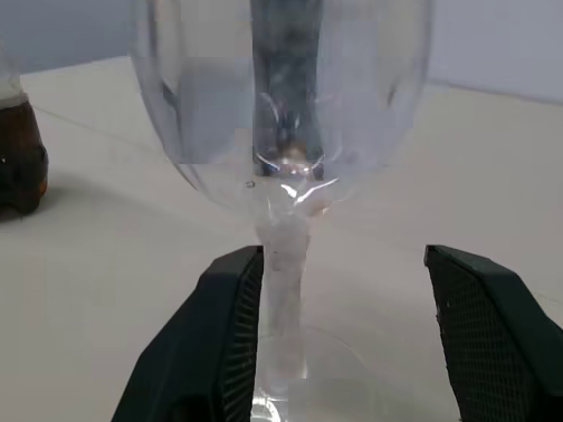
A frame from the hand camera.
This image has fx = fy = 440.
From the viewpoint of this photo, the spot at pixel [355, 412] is 162 mm away.
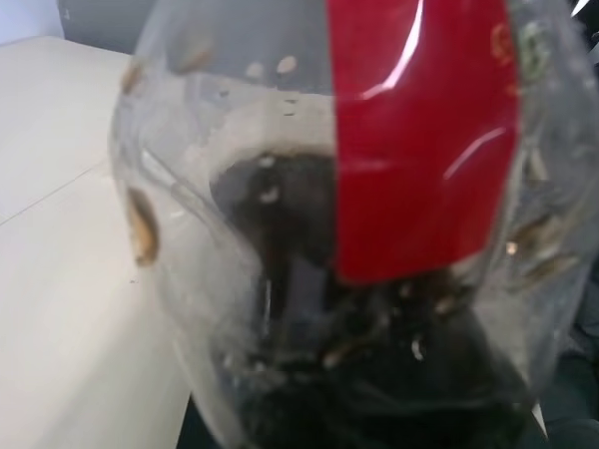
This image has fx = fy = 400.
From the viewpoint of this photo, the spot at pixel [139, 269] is 256 mm away.
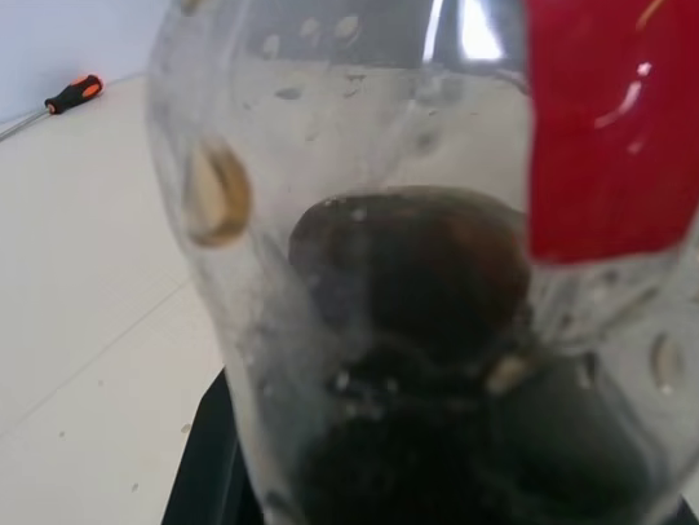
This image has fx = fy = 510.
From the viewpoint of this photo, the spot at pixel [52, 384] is 254 mm away.
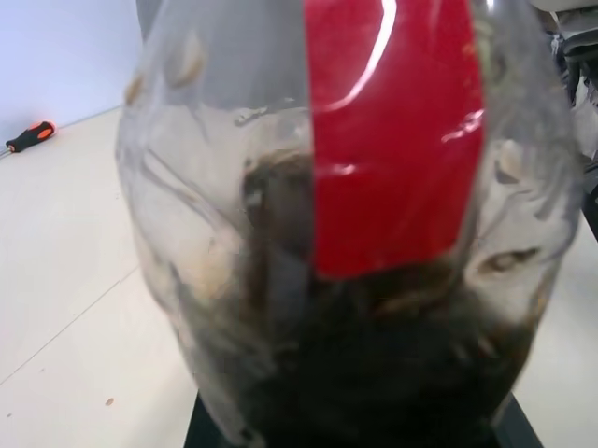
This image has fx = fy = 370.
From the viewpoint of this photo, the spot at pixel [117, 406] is 222 mm away.
